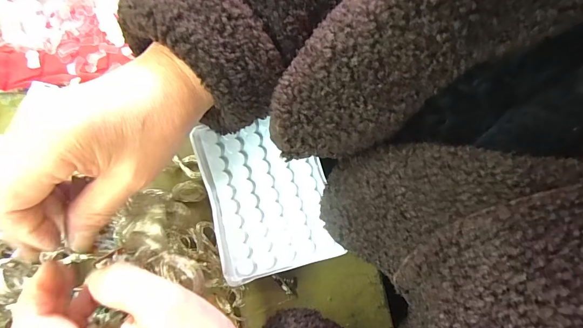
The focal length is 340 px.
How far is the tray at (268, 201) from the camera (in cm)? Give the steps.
Edges: (199, 125), (244, 284)
True span ≈ 12.9 cm
Apparent span = √((244 - 199)² + (284 - 125)²) = 165 px
Distance = focal length · true span / apparent span = 340 · 12.9 / 165 = 26.6 cm
